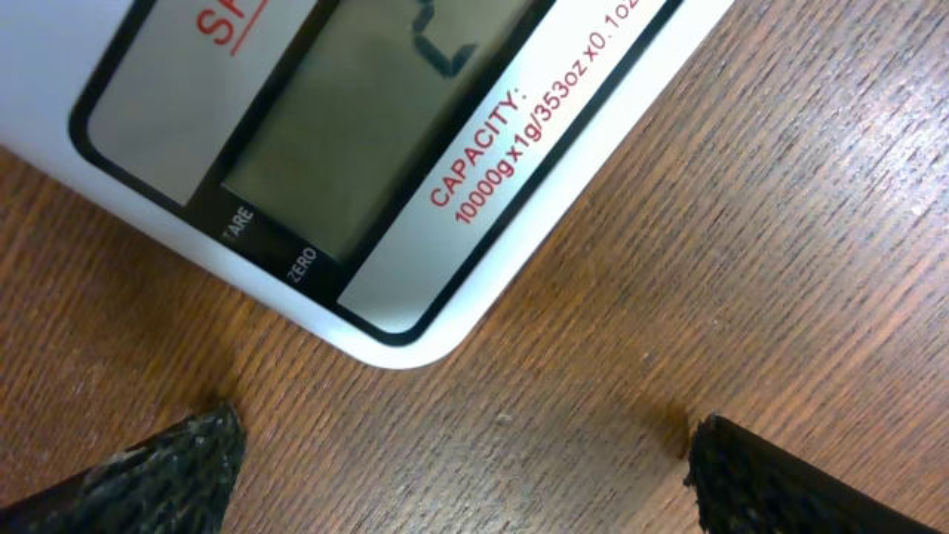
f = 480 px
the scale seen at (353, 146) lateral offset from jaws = left: 16 mm
